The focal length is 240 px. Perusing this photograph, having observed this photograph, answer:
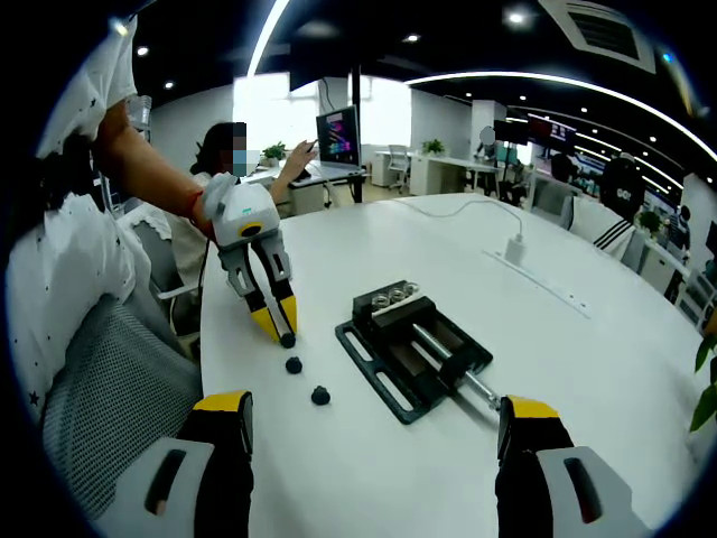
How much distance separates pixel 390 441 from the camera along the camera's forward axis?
181mm

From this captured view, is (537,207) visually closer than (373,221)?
No

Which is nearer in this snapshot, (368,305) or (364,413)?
(364,413)

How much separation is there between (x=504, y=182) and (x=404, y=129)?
94.30 inches

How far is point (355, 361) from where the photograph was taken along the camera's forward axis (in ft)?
0.838

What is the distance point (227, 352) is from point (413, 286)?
253 mm

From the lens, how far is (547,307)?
13.08 inches

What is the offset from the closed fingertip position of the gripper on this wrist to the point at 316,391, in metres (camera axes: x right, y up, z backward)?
(-0.056, -0.043, -0.085)

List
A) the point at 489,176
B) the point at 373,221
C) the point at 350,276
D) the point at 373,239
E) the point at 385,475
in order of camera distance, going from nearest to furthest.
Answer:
1. the point at 385,475
2. the point at 350,276
3. the point at 373,239
4. the point at 373,221
5. the point at 489,176

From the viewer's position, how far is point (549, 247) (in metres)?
0.556

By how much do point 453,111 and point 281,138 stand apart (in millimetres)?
3984

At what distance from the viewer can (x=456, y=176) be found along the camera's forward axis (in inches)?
139.01

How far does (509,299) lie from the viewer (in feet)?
1.160

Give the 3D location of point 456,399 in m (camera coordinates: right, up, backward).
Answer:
(0.090, -0.120, -0.214)

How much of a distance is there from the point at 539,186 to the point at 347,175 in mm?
1683

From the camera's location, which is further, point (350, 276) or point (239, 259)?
point (350, 276)

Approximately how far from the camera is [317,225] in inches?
24.08

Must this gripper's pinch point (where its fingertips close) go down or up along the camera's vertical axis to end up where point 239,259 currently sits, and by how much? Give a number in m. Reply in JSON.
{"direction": "up", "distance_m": 0.091}

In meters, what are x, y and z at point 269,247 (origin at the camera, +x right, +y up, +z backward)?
(-0.122, 0.045, -0.270)

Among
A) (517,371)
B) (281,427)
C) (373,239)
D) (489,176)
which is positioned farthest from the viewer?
(489,176)

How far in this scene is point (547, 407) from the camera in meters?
0.075

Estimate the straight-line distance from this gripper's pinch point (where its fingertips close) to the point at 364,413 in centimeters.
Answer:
10.3

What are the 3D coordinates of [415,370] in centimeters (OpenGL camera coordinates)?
(4.5, -8.5, -22.0)

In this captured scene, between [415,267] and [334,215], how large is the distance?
35.2 cm

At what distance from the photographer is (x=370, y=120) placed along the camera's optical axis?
3.802 metres

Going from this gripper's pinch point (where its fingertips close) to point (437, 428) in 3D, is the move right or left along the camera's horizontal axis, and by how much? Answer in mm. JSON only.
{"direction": "right", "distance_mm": 60}

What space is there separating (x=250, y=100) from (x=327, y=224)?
13.292 ft
